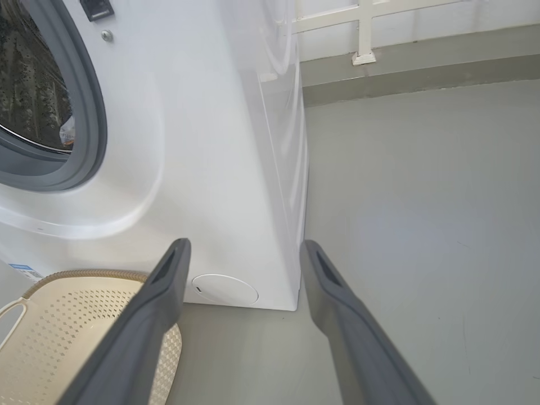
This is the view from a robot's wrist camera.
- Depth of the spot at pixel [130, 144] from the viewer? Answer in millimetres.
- Close to 260 millimetres.
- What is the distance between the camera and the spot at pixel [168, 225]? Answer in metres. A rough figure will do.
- Roughly 0.32 metres from the viewpoint.
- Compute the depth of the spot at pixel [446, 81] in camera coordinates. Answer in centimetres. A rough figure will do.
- The spot at pixel [446, 81] sits about 91 centimetres away.
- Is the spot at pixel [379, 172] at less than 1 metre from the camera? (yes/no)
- yes
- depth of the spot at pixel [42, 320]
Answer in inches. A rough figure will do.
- The camera is 17 inches from the spot at pixel [42, 320].
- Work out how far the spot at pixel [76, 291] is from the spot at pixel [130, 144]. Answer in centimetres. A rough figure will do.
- Straight line: 36 centimetres.
